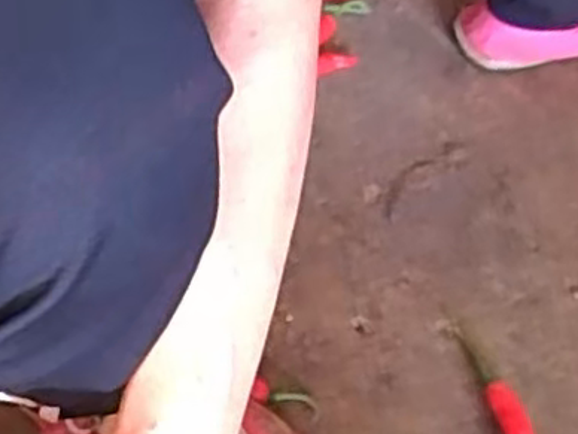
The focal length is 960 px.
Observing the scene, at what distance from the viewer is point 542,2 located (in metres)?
0.68

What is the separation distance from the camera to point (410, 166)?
2.400 feet

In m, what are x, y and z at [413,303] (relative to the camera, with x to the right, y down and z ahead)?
(0.085, 0.059, 0.662)

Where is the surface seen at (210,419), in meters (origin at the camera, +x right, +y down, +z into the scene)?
(-0.027, 0.069, 0.323)

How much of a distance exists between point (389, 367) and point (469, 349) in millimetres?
57

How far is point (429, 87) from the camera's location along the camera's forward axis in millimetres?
776

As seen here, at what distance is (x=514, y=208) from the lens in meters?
0.72

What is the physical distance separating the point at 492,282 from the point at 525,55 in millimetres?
200

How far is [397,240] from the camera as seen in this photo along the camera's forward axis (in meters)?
0.69

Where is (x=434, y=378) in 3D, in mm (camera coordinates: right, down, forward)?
(95, 105, 631)

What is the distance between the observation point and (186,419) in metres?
0.32

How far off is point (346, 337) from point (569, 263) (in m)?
0.18

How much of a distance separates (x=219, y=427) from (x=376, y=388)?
0.31 m

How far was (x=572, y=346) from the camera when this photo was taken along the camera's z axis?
65.5 centimetres

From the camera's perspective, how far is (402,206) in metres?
0.71

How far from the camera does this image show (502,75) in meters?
0.80
